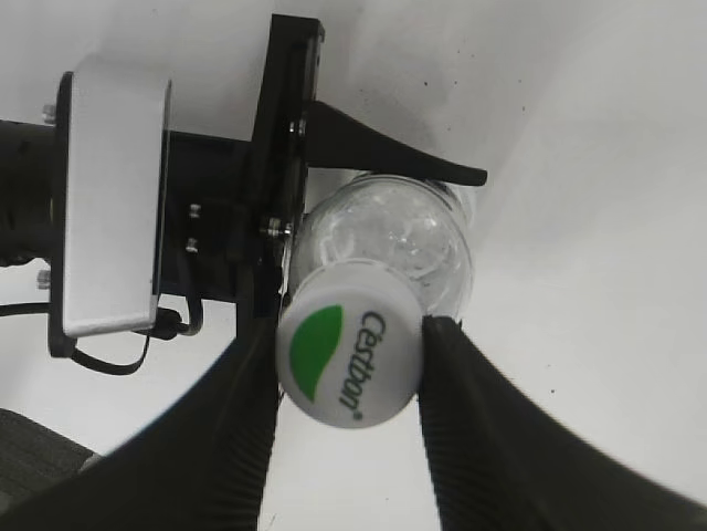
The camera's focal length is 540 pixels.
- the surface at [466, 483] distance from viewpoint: 0.08 m
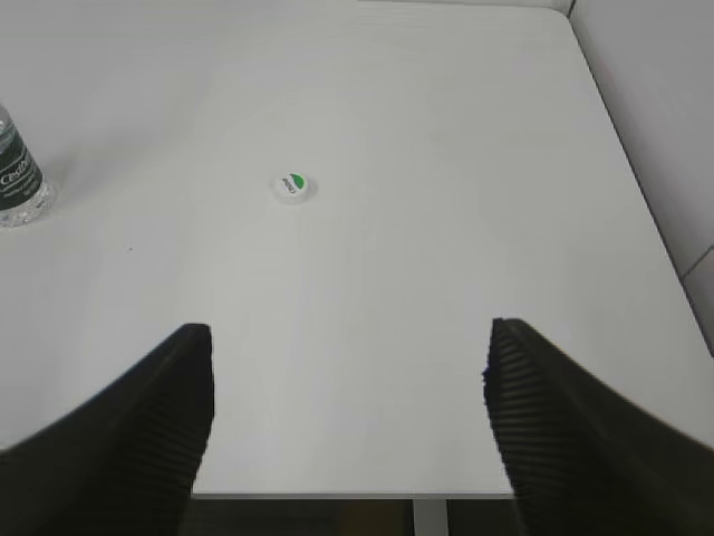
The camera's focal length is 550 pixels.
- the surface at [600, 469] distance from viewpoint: 0.07 m
